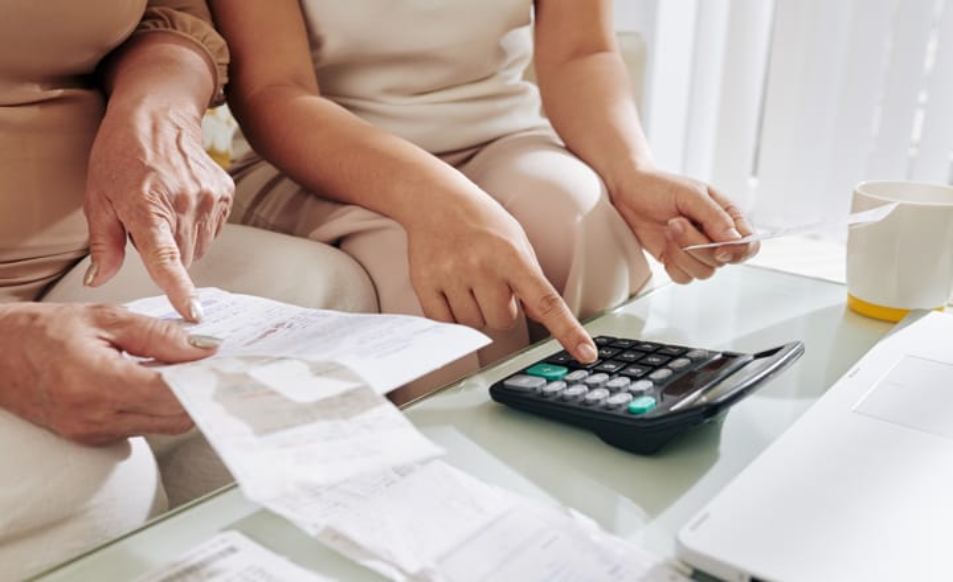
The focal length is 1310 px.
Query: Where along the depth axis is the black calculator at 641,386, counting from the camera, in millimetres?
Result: About 792 mm
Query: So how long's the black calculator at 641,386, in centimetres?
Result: About 19.0 cm
